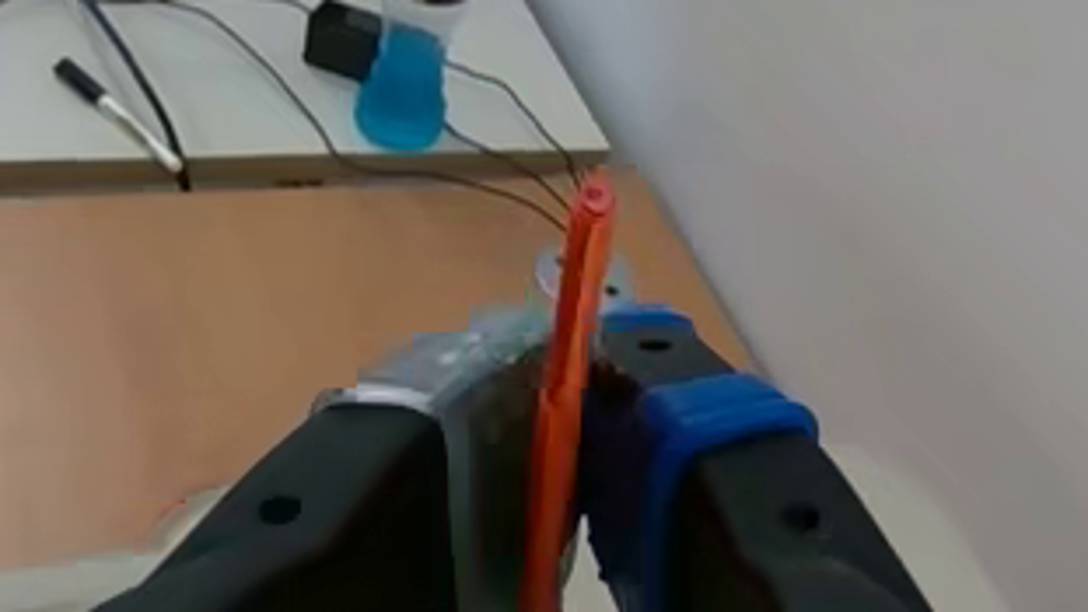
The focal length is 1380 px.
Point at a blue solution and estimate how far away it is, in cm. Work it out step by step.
Position in the image: (400, 96)
Edge pixels: (398, 22), (398, 148)
Apparent size = 148 - 22 = 126 px
Actual size: about 9.5 cm
Depth = focal length * actual size / apparent size = 1380 * 9.5 / 126 = 104.0 cm
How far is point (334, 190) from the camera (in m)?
1.006
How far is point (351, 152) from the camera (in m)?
1.026
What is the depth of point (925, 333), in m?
0.858
